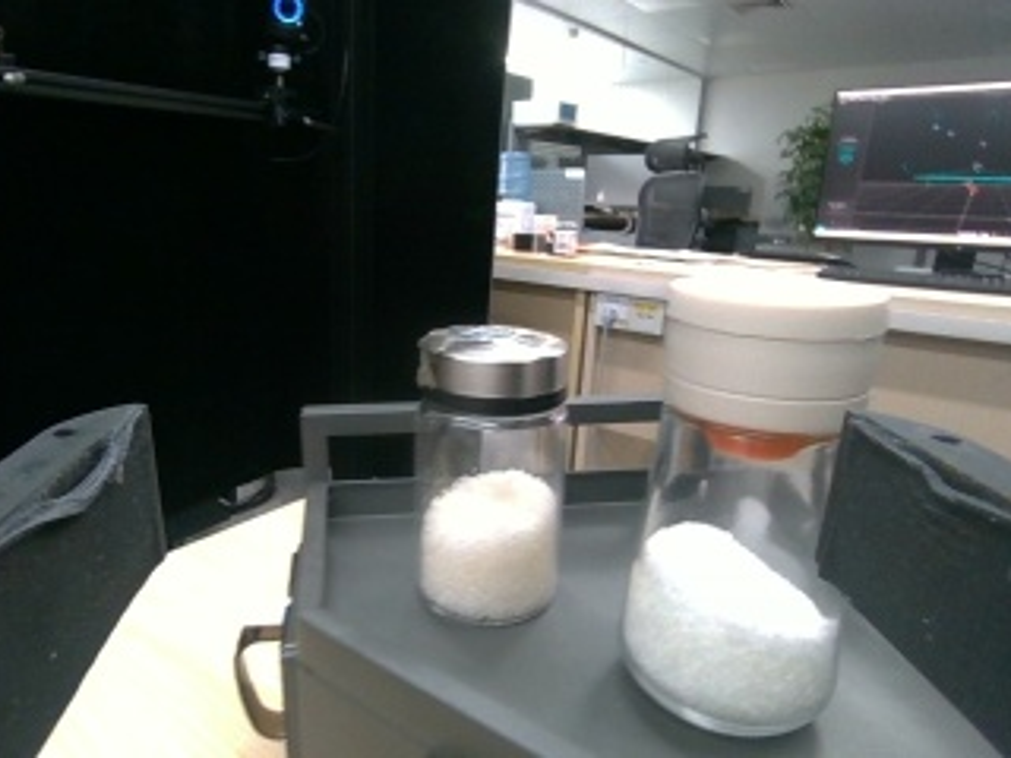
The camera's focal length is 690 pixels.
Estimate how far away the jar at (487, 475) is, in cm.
24.7
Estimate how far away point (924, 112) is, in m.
1.653
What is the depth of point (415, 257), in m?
1.391
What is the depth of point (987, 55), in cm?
384.8
